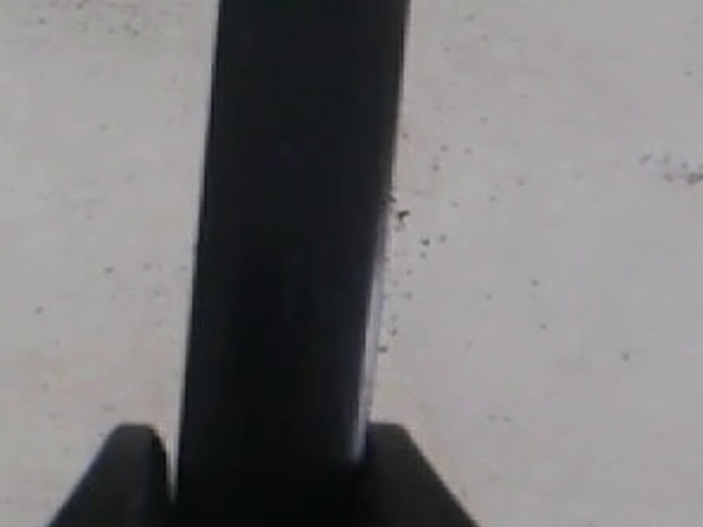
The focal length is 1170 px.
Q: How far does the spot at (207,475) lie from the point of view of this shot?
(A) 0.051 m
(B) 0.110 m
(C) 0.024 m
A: (B) 0.110 m
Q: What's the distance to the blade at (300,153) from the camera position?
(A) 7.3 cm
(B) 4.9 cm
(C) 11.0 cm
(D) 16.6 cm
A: (C) 11.0 cm
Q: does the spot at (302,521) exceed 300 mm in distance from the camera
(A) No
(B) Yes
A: (A) No
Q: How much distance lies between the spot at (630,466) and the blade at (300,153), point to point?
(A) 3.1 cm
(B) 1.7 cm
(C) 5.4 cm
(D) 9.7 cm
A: (D) 9.7 cm
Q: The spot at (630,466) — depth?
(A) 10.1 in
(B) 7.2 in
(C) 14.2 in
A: (B) 7.2 in
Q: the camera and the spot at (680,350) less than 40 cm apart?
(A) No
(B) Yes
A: (B) Yes
